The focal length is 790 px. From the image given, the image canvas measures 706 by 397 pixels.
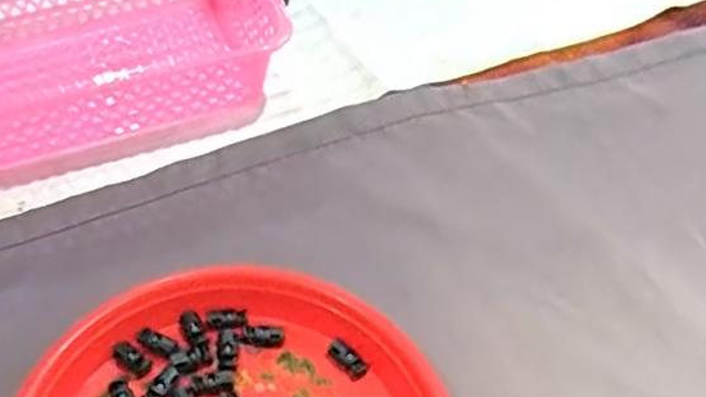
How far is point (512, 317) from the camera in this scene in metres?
0.541

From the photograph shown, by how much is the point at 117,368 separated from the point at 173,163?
18.6cm

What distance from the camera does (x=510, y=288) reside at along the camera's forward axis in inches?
21.81

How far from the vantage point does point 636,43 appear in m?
0.748

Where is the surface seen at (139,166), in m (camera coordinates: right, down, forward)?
(-0.174, -0.027, 0.625)

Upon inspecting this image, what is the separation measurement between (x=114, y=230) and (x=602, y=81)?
42.4cm

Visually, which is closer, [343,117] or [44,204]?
[44,204]

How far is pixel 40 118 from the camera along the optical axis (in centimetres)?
57.2

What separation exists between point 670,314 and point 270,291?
0.260 meters

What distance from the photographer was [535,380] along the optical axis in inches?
20.21

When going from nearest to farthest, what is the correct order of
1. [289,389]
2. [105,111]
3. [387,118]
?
[289,389] → [105,111] → [387,118]

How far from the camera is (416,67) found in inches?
28.45

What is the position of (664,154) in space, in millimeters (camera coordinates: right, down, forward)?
(231, -32, 650)

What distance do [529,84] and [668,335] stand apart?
250 mm

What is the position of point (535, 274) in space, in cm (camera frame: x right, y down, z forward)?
(12.1, 5.2, 56.3)

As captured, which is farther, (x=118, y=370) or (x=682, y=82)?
(x=682, y=82)

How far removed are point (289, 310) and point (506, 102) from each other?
0.919 ft

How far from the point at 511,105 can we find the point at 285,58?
20.0cm

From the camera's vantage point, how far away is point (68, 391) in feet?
1.554

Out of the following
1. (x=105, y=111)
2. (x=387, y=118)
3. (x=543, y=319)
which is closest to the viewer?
(x=543, y=319)

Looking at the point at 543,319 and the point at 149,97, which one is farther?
the point at 149,97

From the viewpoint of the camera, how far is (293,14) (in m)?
0.761

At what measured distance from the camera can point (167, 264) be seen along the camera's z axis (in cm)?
53.8
